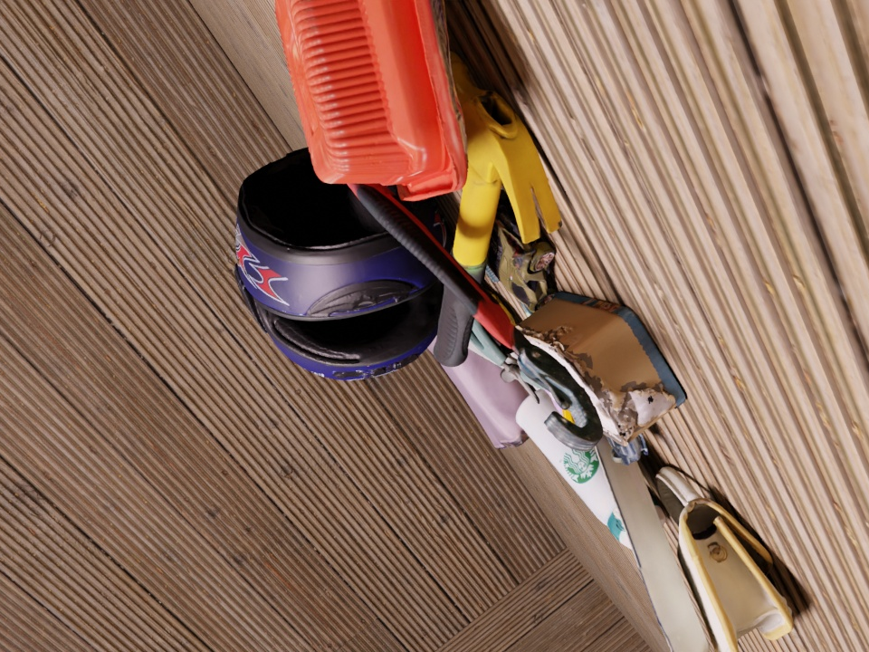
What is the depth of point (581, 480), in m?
0.95
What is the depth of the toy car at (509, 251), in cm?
68.8
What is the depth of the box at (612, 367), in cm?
64.8
